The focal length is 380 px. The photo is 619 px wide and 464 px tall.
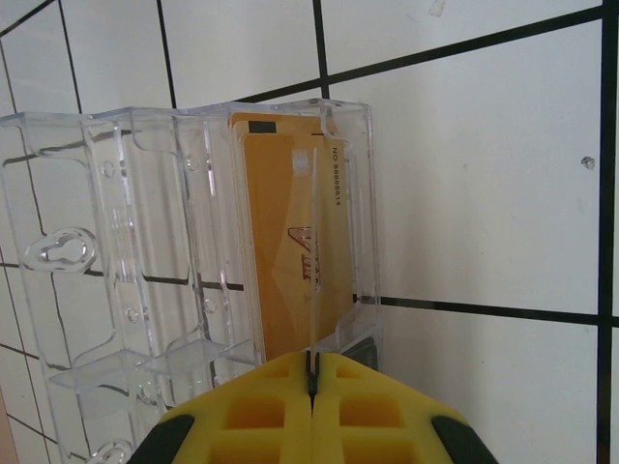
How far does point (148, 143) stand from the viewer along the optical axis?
9.28 inches

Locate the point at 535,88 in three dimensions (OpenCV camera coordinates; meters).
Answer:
(0.077, -0.049, 0.128)

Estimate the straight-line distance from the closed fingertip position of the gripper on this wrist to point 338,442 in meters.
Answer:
0.038

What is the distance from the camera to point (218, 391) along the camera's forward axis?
0.236 feet

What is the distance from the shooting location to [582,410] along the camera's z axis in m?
0.138

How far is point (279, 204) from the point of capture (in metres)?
0.141

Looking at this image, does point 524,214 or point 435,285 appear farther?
point 435,285

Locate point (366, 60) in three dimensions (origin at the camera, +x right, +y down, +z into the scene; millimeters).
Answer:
(24, -71, 156)

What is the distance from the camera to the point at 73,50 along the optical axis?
0.262m

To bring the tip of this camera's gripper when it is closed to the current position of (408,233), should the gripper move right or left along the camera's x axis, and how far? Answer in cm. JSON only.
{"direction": "right", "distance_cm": 4.1}

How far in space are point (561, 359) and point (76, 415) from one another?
1.367 ft

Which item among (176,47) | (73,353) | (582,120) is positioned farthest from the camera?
(73,353)

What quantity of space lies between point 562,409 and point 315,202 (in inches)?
4.78

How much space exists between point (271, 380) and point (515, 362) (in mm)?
115

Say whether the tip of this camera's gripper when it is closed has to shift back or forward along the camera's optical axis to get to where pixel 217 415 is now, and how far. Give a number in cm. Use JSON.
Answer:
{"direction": "back", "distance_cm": 3.0}

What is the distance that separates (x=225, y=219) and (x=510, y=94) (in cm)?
14.9

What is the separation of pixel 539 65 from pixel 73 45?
0.284 meters

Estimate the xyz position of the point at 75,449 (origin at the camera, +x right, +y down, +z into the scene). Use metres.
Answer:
(-0.238, 0.221, 0.388)

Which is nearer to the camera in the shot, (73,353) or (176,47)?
(176,47)

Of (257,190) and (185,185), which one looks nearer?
(257,190)

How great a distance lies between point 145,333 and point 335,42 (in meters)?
0.235

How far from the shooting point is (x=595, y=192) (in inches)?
4.88

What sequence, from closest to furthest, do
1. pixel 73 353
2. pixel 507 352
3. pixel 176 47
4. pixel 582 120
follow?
1. pixel 582 120
2. pixel 507 352
3. pixel 176 47
4. pixel 73 353

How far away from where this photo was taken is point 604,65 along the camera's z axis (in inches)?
4.61

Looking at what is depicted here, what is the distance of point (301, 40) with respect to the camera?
170mm

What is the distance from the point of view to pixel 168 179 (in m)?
0.235

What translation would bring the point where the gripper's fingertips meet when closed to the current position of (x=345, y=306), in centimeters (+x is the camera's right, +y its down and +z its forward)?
(1.6, -0.1, 8.0)
